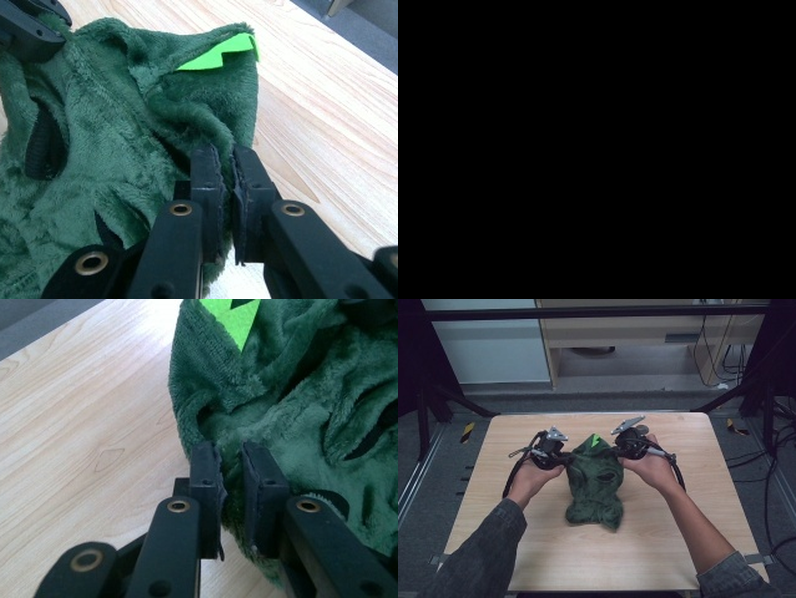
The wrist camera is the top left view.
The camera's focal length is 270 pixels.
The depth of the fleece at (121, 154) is 120 millimetres.
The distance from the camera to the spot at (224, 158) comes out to 100 millimetres.
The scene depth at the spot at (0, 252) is 172 millimetres.
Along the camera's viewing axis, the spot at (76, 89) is 122 millimetres out.
